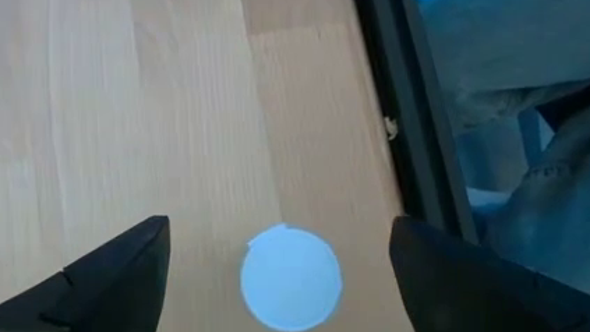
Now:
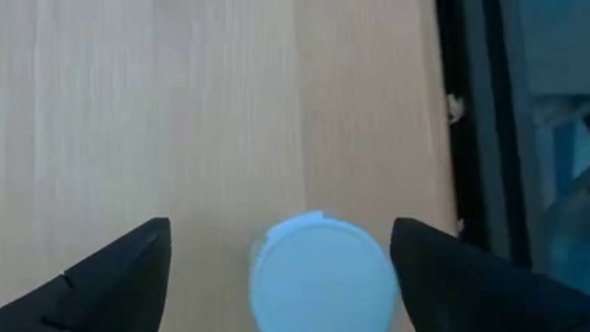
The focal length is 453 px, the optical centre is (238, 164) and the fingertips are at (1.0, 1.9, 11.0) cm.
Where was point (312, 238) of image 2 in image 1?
[279, 244]
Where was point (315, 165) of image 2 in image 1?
[285, 188]
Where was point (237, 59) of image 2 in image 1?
[212, 111]
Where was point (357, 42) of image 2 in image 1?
[306, 87]
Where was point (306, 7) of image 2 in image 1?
[262, 65]
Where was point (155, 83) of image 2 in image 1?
[149, 138]
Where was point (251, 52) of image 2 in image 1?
[223, 105]
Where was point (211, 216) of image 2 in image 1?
[205, 236]
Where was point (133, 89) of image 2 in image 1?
[132, 146]
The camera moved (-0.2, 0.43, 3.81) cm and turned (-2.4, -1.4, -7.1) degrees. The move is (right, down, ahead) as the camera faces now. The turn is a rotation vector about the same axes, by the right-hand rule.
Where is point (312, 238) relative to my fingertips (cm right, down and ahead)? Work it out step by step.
Match in image 1: (279, 244)
Lens distortion: small
With the camera's turn undone = (279, 244) rotated by (2.4, 1.4, 7.1) degrees = (281, 230)
Shift in x = 281 - 312 = -31 px
Pixels from centre = 281 - 238 = 43 px
Depth = (focal length * move right - pixels from centre * move ahead) / shift = (453 * (-0.2) - 43 * 3.81) / (-31) = (-90.6 - 163.83) / (-31) = -254.43 / (-31) = 8.2 cm
Right of the camera = (x - centre x) * depth / focal length = (312 - 238) * 8.2 / 453 = 1.3 cm
Down from the camera = (y - centre y) * depth / focal length = (238 - 164) * 8.2 / 453 = 1.3 cm
From the fingertips = (right, down, depth) - fingertips = (1.3, 1.3, 8.2) - (1.0, 1.9, 11.0) = (0.3, -0.6, -2.8) cm
Is that point where the fingertips would close? maybe
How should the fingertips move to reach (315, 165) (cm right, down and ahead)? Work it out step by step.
Match in image 1: (285, 188)
Lens distortion: small
With the camera's turn undone = (285, 188) rotated by (2.4, 1.4, 7.1) degrees = (294, 175)
Shift in x = 294 - 315 = -21 px
Pixels from centre = 294 - 238 = 56 px
Depth = (focal length * move right - pixels from centre * move ahead) / shift = (453 * (-0.2) - 56 * 3.81) / (-21) = (-90.6 - 213.36) / (-21) = -303.96 / (-21) = 14.5 cm
Right of the camera = (x - centre x) * depth / focal length = (315 - 238) * 14.5 / 453 = 2.5 cm
Down from the camera = (y - centre y) * depth / focal length = (165 - 164) * 14.5 / 453 = 0.0 cm
From the fingertips = (right, down, depth) - fingertips = (2.5, 0.0, 14.5) - (1.0, 1.9, 11.0) = (1.5, -1.9, 3.5) cm
Is that point where the fingertips would close? no
